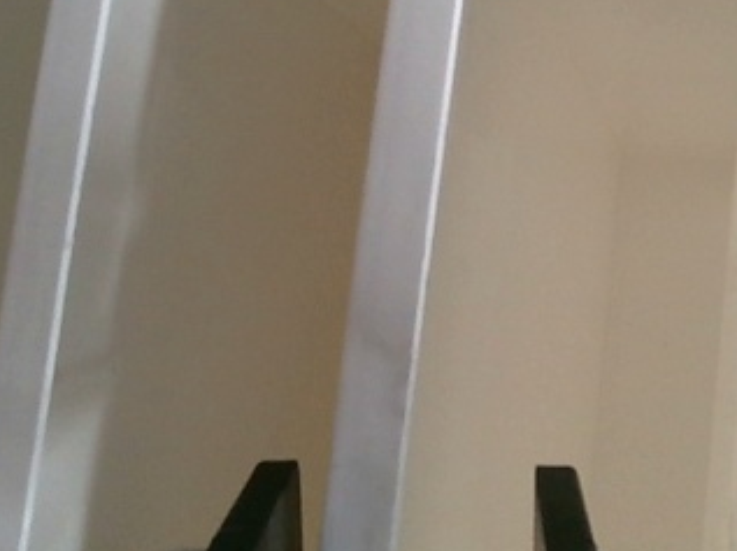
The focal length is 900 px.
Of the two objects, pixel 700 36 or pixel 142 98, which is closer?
pixel 142 98

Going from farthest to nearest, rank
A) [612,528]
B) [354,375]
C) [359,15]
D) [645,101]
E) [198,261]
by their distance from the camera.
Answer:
[612,528] → [645,101] → [359,15] → [198,261] → [354,375]

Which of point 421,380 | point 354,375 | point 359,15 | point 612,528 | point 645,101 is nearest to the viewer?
point 354,375

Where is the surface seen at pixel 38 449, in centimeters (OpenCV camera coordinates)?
(-5.7, 3.0, 16.6)

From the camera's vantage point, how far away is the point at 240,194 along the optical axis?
20.6 centimetres

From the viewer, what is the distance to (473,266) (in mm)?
223

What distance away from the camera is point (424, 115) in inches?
5.69

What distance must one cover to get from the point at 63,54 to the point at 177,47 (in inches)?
0.96

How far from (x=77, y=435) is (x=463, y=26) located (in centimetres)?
10.2

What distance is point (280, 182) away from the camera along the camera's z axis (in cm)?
21.4

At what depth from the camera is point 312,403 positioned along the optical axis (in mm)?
233

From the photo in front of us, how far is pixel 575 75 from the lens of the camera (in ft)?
0.782

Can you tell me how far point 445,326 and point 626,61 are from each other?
0.096 metres

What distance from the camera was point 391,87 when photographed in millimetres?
146

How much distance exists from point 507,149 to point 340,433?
0.350ft

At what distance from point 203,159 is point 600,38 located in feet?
0.346

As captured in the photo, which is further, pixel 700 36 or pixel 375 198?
pixel 700 36

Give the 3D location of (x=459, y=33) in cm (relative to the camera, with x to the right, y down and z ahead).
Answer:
(1.5, -4.1, 14.8)

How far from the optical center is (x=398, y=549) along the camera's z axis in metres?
0.147

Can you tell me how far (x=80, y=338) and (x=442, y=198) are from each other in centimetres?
7.2

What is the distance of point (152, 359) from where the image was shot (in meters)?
0.189

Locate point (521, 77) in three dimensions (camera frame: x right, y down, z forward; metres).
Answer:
(0.036, -0.047, 0.208)

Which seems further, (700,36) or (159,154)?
(700,36)
